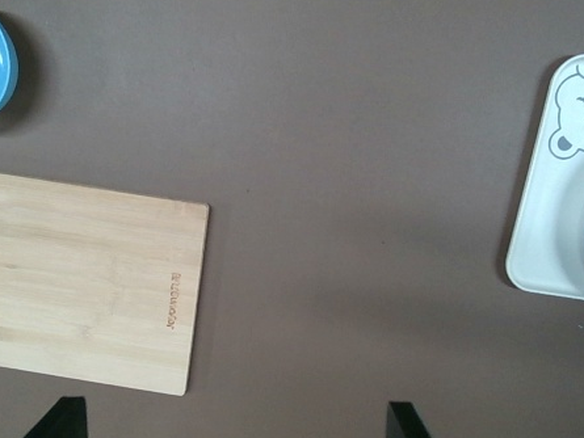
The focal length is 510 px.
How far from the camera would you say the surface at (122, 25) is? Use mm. 554 mm
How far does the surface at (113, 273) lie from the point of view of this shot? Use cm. 58.4 cm
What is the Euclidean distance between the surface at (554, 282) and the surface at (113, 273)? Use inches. 20.3 in
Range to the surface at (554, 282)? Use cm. 60.4 cm
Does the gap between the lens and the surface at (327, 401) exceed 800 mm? no
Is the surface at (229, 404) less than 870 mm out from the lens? yes
